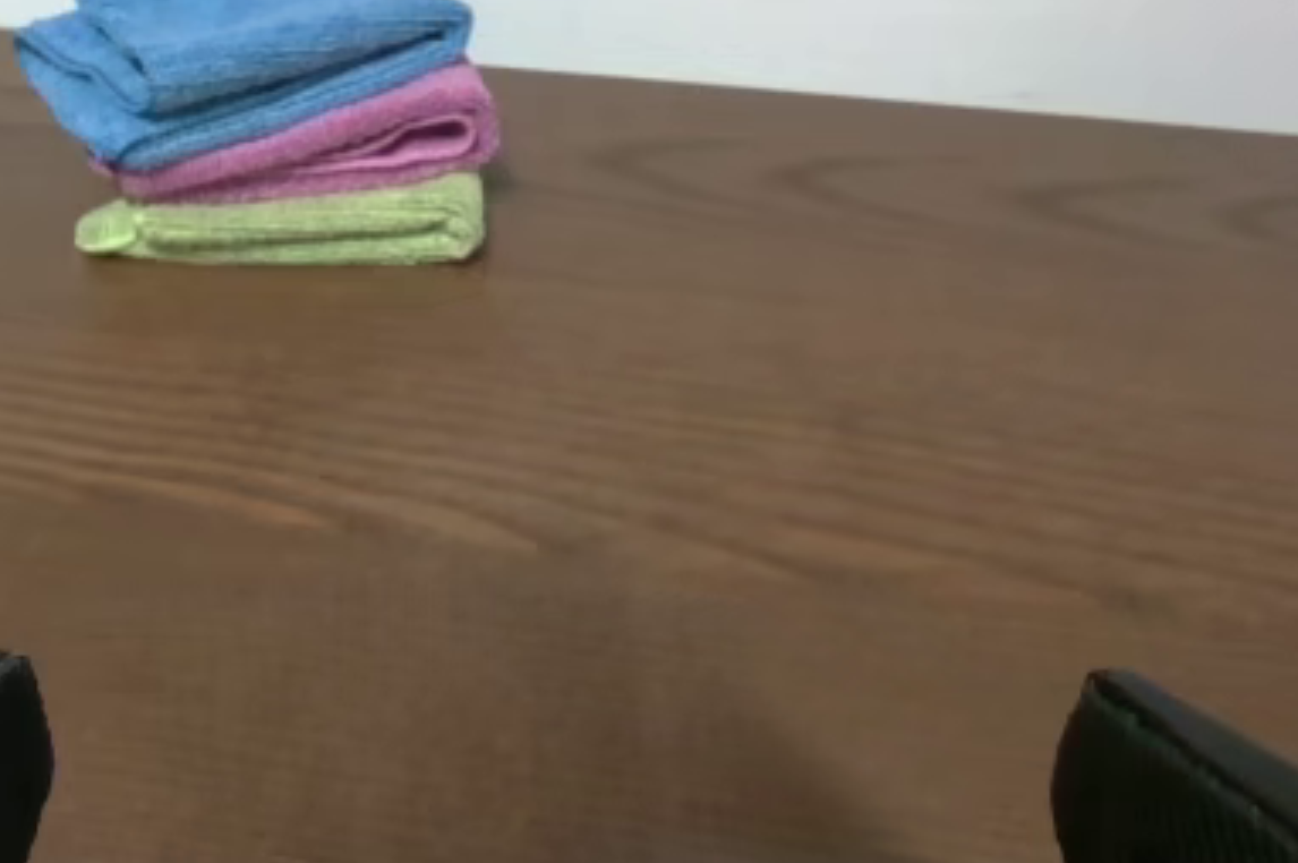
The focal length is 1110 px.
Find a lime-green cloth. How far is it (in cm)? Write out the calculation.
Pixel: (395, 225)
Edges: (80, 247), (479, 215)
Apparent size = sqrt((479 - 80)**2 + (247 - 215)**2) = 400 px
Real size ~ 15.6 cm
Depth = focal length * real size / apparent size = 1110 * 15.6 / 400 = 43.3 cm
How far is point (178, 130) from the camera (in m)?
0.403
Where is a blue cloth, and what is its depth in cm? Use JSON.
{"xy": [239, 32], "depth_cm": 41.2}
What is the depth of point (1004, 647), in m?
0.297
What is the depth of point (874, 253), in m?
0.460
